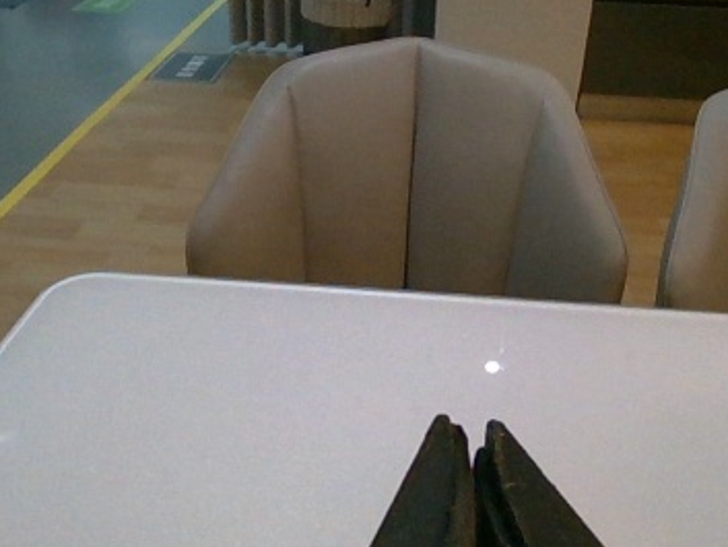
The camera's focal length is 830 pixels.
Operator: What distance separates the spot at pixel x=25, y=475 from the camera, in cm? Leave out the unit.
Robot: 59.3
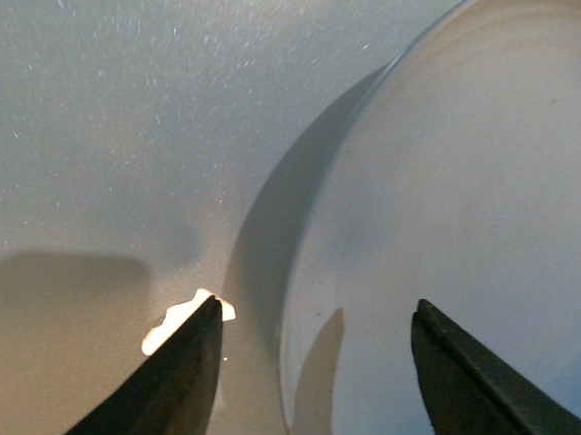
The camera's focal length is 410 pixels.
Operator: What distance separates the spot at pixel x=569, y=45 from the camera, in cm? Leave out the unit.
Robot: 13.2
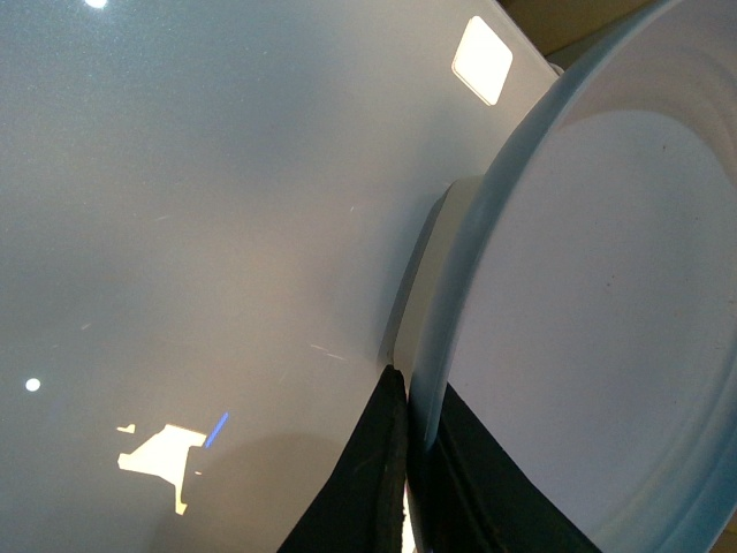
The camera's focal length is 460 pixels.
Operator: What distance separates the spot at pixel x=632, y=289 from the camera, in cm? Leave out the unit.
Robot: 15.6
